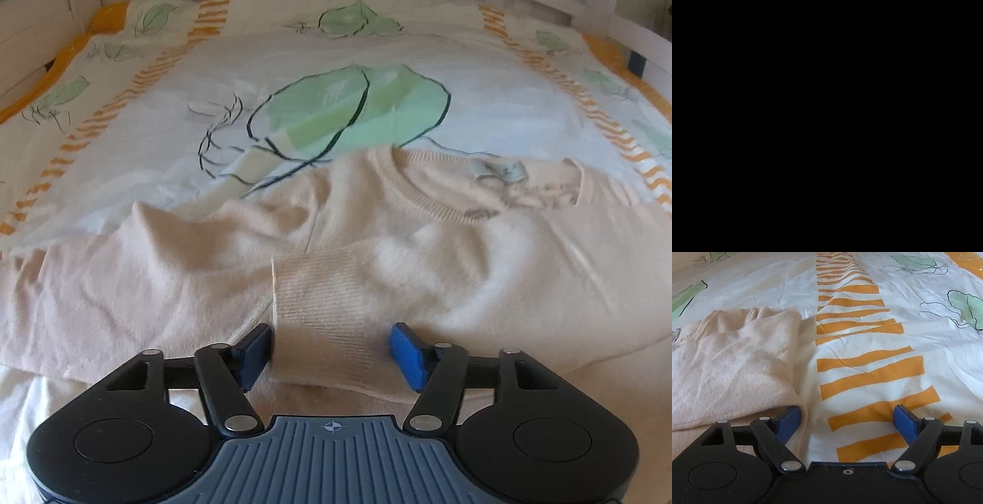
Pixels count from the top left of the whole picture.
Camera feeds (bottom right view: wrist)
<question>Quick one: depth of the surface at column 739, row 274?</question>
<answer>Approximately 37 centimetres.</answer>
<question>What's the camera's distance to the surface at column 793, row 341?</question>
<answer>Approximately 19 centimetres.</answer>
<question>Give an estimate of the distance between the surface at column 956, row 366 and the bedsheet located at column 873, row 330.</question>
<answer>Approximately 9 centimetres.</answer>
<question>12 centimetres — is the bedsheet located at column 873, row 330 closer than that to the camera? Yes or no?</question>
<answer>No.</answer>
<question>Which is closest to the camera between the surface at column 786, row 304 and the surface at column 811, row 333?</question>
<answer>The surface at column 811, row 333.</answer>
